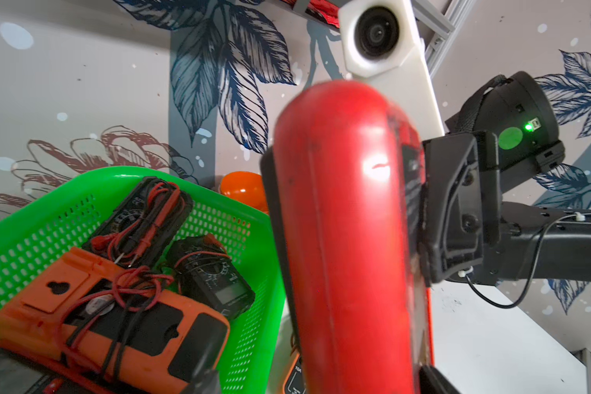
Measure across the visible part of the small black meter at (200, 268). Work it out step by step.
Physical size ~ 11.6 cm
Edges: (182, 240), (234, 318)
Size in the image = sqrt((234 - 182)**2 + (318 - 240)**2) = 94 px
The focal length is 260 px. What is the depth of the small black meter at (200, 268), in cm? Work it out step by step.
Depth = focal length * physical size / size in the image = 260 * 11.6 / 94 = 32.1 cm
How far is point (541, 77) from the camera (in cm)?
59.7
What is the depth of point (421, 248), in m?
0.089
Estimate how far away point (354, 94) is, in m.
0.055
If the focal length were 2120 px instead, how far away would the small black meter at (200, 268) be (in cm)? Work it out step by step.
Depth = focal length * physical size / size in the image = 2120 * 11.6 / 94 = 261.6 cm
